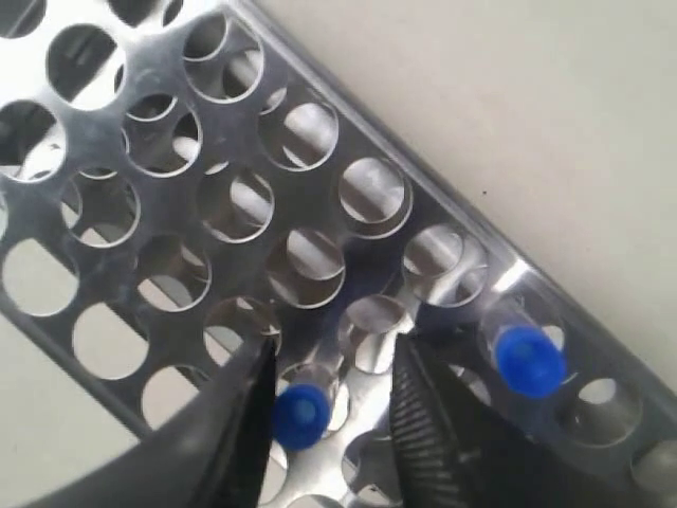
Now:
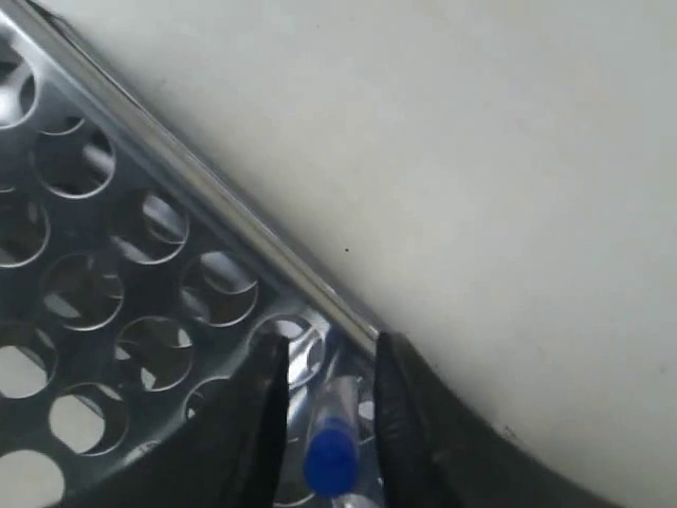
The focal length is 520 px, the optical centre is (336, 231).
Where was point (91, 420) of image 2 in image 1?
hidden
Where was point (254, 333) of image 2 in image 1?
[409, 246]
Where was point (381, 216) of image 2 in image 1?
[526, 149]
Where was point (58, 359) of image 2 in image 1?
[212, 272]
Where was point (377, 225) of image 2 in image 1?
[521, 160]
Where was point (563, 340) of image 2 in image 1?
out of view
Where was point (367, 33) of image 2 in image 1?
out of view
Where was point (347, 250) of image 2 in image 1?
[485, 192]
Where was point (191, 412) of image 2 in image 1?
[344, 332]
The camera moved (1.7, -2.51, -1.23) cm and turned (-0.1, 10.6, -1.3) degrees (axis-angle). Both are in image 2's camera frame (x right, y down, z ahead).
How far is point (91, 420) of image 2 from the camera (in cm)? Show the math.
Match in image 1: hidden, so can't triangulate
Depth ≈ 22.9 cm
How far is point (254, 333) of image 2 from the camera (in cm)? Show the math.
Match in image 1: (409, 246)
Lens distortion: small
Corrected for the turn = (409, 246) rotated by (0.1, -10.6, 1.3) degrees = (312, 246)
Disparity in y = 246 - 333 = -87 px
Pixels from centre = 246 - 231 = 15 px
Depth = (focal length × move down - pixels from centre × move ahead) / disparity = (520 × (-2.51) - 15 × (-1.23)) / (-87) = (-1305.2 - (-18.45)) / (-87) = -1286.75 / (-87) = 14.8 cm
